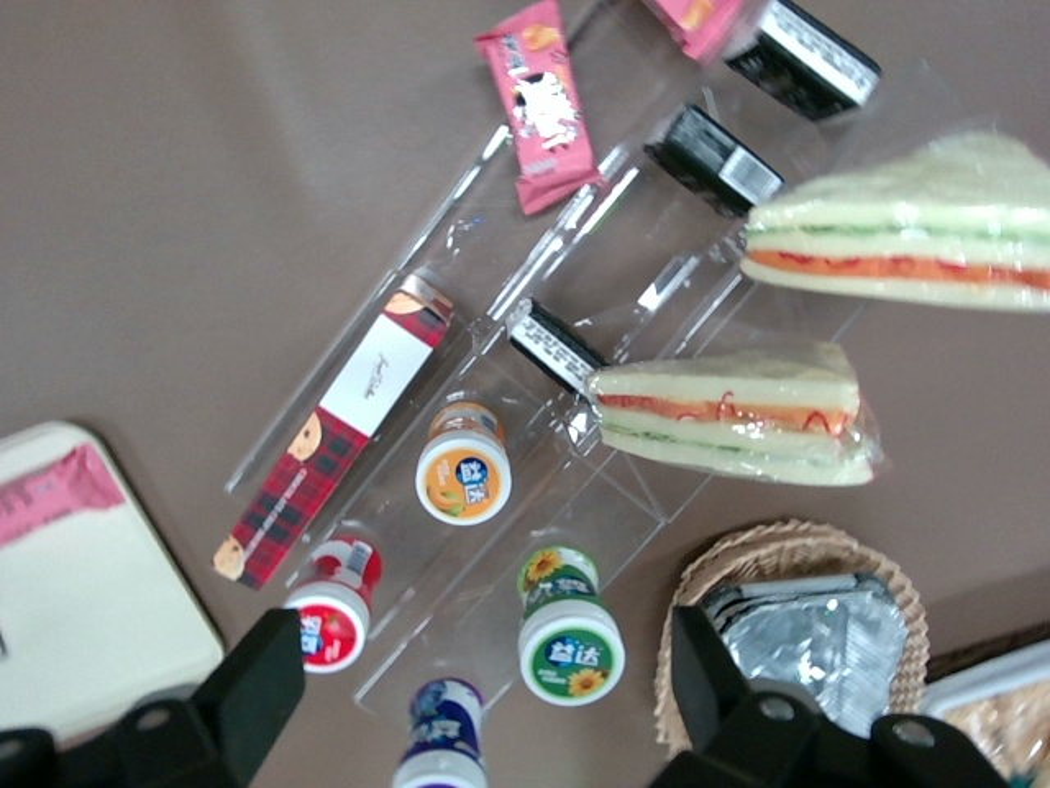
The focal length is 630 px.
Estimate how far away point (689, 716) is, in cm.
12.2
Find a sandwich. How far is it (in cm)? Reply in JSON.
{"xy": [945, 222], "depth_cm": 28.5}
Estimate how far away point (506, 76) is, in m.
0.406
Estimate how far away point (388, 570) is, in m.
0.525
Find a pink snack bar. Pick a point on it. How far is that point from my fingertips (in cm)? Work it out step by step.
Where the fingertips would meet: at (492, 612), depth ≈ 15.5 cm
Pink snack bar: at (527, 50), depth ≈ 40.2 cm
Ahead = object depth - fingertip depth = 40.2 - 15.5 = 24.7 cm
Right of the fingertips ≈ 0.7 cm
Down from the fingertips ≈ -27.4 cm
Total distance = √(ahead² + right² + down²) = √(24.7² + 0.7² + (-27.4)²) = 36.9 cm
